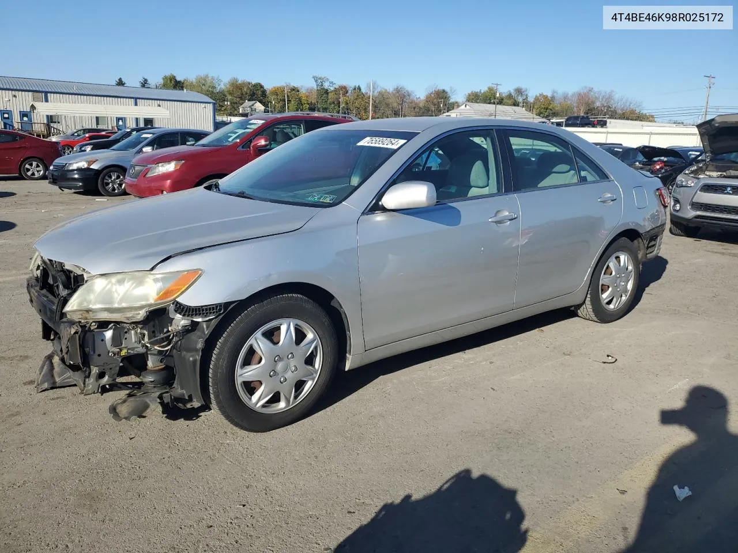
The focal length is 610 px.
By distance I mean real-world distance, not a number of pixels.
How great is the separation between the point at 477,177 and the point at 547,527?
241cm

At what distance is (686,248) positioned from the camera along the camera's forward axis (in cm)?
922

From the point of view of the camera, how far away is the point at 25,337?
4.68 metres

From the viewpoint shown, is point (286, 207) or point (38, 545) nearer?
point (38, 545)

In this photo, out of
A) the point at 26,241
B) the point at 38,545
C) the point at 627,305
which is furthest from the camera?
the point at 26,241

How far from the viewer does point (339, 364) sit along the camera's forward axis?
3766 millimetres

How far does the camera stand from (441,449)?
331 centimetres

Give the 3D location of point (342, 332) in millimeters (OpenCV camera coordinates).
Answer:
(-157, 336, 3639)

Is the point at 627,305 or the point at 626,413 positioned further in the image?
the point at 627,305

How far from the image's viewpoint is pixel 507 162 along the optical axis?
14.5ft

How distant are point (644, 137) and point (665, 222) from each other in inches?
1792

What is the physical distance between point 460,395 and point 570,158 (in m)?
2.25

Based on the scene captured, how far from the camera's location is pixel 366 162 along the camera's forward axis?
13.2ft

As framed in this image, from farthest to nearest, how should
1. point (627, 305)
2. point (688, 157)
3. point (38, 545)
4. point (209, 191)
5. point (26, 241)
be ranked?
1. point (688, 157)
2. point (26, 241)
3. point (627, 305)
4. point (209, 191)
5. point (38, 545)

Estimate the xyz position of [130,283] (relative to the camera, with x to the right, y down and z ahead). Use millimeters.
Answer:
(-1198, 36, 3057)

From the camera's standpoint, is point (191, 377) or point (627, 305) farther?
point (627, 305)

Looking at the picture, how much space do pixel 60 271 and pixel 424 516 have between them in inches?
91.7

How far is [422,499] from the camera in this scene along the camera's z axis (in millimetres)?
2879

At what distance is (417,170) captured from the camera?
3965mm

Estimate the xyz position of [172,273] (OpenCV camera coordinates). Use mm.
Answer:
(-982, -16, 3035)

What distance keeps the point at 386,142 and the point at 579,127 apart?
49454mm

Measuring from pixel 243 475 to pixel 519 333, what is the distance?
2883mm

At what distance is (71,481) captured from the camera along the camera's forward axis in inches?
116
